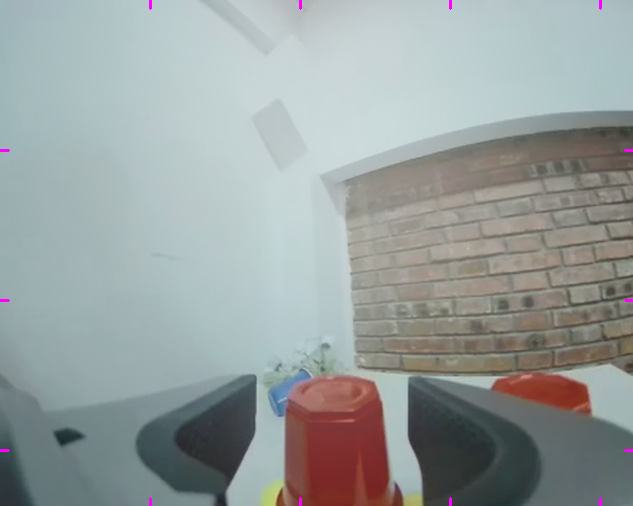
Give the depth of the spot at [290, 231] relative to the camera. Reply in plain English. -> 29.8 inches or so.
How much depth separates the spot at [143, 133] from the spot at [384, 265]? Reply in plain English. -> Approximately 12.2 inches.
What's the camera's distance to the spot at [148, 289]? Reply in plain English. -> I'd estimate 16.0 inches.
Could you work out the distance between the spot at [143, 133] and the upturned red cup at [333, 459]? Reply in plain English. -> Around 27.7 inches, point to point.
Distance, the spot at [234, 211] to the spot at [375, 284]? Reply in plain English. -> approx 21.0 inches
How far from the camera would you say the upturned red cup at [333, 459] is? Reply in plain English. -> About 2.6 inches from the camera.
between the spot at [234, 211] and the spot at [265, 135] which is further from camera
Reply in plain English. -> Looks like the spot at [265, 135].
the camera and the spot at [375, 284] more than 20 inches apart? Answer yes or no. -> Yes
